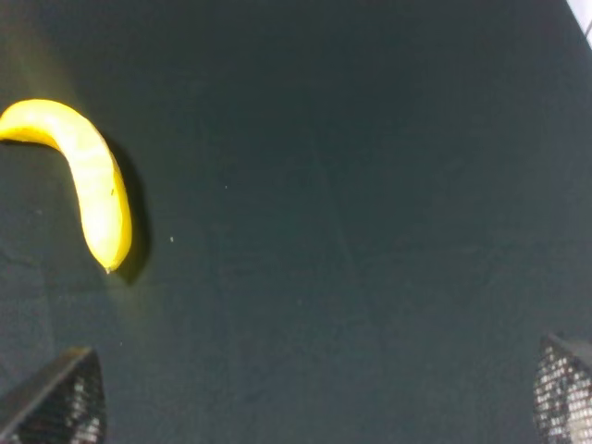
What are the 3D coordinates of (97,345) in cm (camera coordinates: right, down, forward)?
(-14.0, 8.6, 39.8)

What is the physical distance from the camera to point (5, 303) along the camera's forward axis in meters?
0.413

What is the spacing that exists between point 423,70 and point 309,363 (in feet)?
0.988

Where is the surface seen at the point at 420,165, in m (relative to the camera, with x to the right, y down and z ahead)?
(0.104, -0.049, 0.481)

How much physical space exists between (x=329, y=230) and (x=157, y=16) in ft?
0.979

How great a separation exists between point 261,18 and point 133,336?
0.341 m

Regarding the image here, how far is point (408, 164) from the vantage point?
0.481m

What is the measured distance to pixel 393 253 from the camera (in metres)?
0.439

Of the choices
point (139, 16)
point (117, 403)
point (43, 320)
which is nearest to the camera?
point (117, 403)

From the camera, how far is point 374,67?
1.765 ft

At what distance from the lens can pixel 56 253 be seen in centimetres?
43.4

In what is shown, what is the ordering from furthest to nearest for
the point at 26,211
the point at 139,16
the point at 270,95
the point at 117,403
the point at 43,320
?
the point at 139,16 > the point at 270,95 > the point at 26,211 > the point at 43,320 > the point at 117,403

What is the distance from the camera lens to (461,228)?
45.1cm

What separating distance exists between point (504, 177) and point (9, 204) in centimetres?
40.6

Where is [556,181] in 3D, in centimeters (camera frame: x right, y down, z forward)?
(21.6, -3.4, 47.5)

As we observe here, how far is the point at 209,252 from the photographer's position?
0.436 meters

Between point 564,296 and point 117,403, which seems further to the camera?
point 564,296

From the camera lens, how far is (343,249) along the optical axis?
0.440 meters

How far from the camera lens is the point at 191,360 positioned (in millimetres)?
394

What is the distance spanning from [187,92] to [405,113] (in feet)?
0.656

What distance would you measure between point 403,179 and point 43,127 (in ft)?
0.957

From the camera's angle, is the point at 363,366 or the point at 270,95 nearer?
the point at 363,366

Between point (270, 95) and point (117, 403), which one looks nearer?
point (117, 403)
